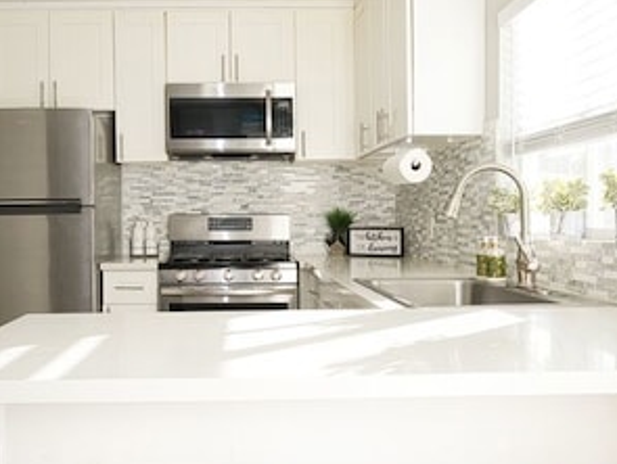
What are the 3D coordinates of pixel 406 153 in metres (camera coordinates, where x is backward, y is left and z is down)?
(-2.49, -0.34, -0.28)

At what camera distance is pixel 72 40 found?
370 cm

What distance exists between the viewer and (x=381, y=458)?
125 centimetres

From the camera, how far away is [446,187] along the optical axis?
11.1 ft

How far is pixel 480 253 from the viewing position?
2.54m

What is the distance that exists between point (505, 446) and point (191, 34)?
311cm

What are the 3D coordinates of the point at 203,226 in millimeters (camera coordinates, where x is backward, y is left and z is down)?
(-4088, 654, -32)

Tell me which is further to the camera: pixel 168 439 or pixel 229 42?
pixel 229 42

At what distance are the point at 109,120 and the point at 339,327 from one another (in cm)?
284

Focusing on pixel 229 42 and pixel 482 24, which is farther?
pixel 229 42

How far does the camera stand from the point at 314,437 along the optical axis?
4.05 feet

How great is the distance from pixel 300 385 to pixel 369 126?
2769mm

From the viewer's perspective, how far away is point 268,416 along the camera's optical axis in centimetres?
122

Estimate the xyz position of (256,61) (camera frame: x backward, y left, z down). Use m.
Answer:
(-3.86, 0.31, -0.98)

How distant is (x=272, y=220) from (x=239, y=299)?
829 millimetres

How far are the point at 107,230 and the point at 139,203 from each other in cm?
51

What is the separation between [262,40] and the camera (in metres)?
3.86

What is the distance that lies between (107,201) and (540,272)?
2.30 metres

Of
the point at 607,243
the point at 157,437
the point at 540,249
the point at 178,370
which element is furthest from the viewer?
the point at 540,249

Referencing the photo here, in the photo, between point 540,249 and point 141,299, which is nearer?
point 540,249

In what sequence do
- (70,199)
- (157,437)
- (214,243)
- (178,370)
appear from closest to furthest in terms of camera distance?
(178,370) < (157,437) < (70,199) < (214,243)

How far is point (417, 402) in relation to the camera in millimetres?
1256

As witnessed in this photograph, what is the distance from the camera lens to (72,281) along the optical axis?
11.0 ft
